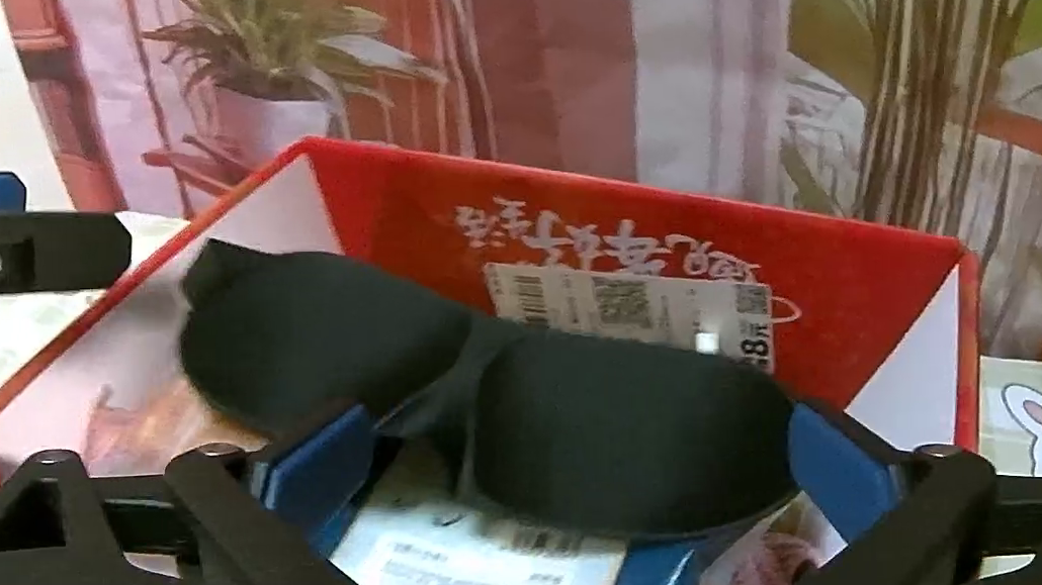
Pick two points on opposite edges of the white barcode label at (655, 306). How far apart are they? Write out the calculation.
Physical size ≈ 13.4 cm
Edge pixels: (485, 272), (773, 330)
Size in the image = √((773 - 485)² + (330 - 272)²) = 294 px
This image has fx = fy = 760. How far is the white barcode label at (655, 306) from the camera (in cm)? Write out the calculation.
Distance = focal length × physical size / size in the image = 760 × 13.4 / 294 = 34.6 cm
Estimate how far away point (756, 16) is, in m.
0.408
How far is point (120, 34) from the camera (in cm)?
66.5
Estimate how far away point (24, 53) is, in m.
0.769
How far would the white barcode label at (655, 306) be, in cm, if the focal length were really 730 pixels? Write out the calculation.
Distance = focal length × physical size / size in the image = 730 × 13.4 / 294 = 33.3 cm
